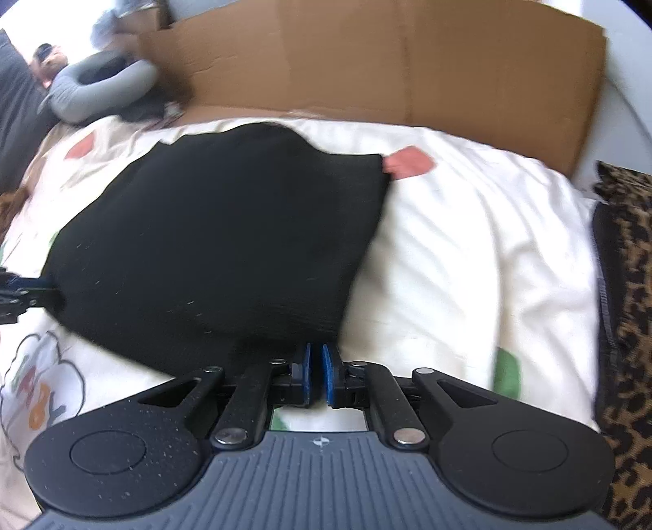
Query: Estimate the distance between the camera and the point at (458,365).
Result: 16.1 cm
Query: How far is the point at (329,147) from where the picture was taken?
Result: 33.6 cm
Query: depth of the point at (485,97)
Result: 26.2 cm
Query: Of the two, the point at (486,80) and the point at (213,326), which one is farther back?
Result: the point at (486,80)
